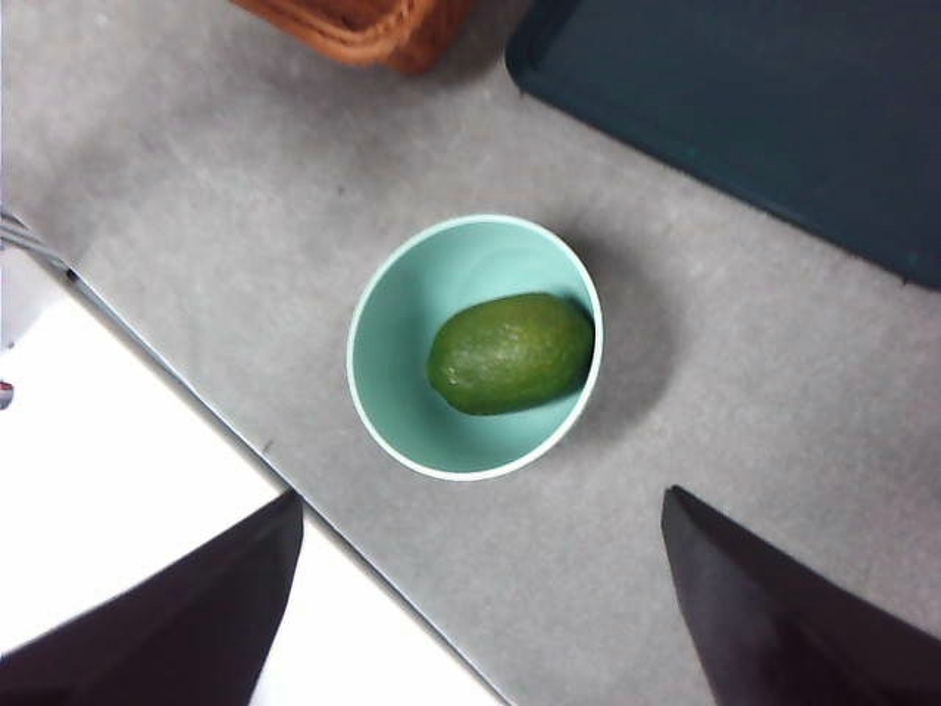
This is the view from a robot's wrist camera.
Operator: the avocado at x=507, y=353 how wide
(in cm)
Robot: Approx. 5.1 centimetres
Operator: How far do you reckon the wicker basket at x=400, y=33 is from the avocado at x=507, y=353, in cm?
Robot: Approx. 17.4 centimetres
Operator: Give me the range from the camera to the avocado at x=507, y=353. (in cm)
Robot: Approx. 29.1 centimetres
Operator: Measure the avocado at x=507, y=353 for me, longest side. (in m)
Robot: Approx. 0.082 metres
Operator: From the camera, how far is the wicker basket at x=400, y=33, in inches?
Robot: Approx. 13.1 inches
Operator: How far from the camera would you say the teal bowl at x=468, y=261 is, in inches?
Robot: Approx. 12.9 inches
